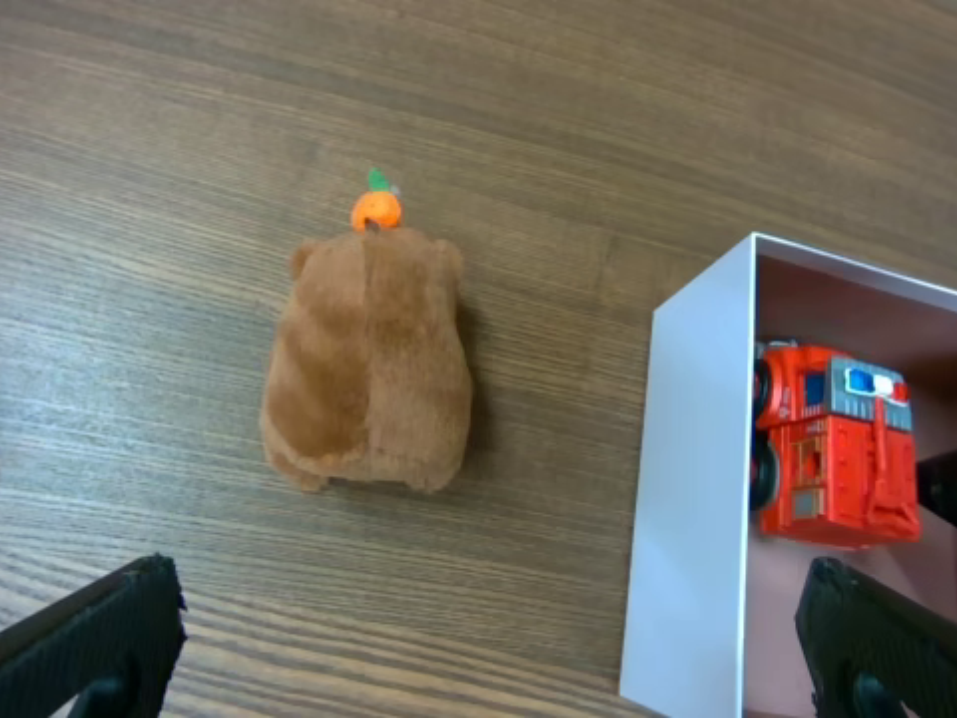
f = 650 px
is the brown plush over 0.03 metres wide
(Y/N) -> Y
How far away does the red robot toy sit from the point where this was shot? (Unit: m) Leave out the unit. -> 0.257
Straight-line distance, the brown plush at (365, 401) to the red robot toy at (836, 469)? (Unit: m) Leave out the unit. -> 0.186
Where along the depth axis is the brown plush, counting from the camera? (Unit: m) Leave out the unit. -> 0.219
